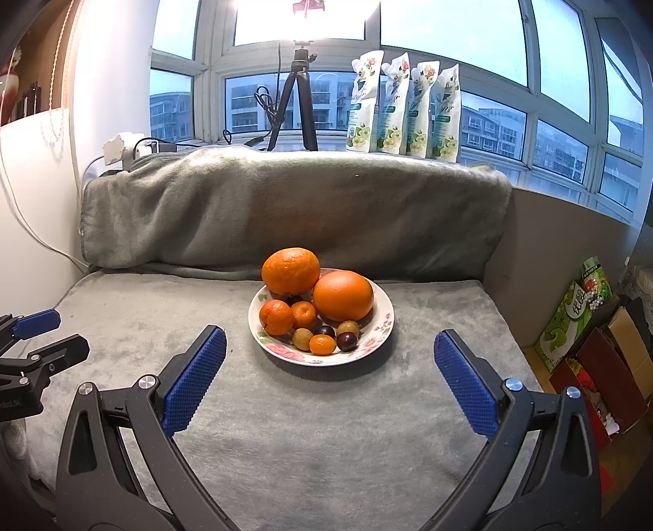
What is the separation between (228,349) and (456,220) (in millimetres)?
370

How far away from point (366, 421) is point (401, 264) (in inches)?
10.01

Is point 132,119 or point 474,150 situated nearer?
point 132,119

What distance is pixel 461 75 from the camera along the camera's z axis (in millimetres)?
775

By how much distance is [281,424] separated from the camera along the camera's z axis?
0.201 meters

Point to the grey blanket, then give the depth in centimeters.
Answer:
(286, 429), 19.7 centimeters

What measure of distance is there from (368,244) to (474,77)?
111.4 cm

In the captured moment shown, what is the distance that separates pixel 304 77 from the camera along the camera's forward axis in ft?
1.127

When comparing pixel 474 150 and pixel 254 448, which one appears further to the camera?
pixel 474 150

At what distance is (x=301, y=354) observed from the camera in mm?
258

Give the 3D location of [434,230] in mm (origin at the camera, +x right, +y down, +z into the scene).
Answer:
(166, -53, 361)

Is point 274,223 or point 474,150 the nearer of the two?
point 274,223

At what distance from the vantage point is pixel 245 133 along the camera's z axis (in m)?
1.004

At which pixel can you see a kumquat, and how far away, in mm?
(322, 344), 261 mm

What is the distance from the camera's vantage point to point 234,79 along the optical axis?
0.856m

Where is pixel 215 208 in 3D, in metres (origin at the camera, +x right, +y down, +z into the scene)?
(-0.170, -0.086, 0.351)

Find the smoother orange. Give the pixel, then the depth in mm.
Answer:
(344,295), 292 mm

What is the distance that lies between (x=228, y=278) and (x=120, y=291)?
224 millimetres

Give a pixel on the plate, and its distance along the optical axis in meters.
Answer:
[380,335], 0.274 meters

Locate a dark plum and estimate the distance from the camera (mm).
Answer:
[347,341], 262 mm

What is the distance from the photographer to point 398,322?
12.75 inches

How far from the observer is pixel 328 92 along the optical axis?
913mm

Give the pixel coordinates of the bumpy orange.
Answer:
(290, 271)
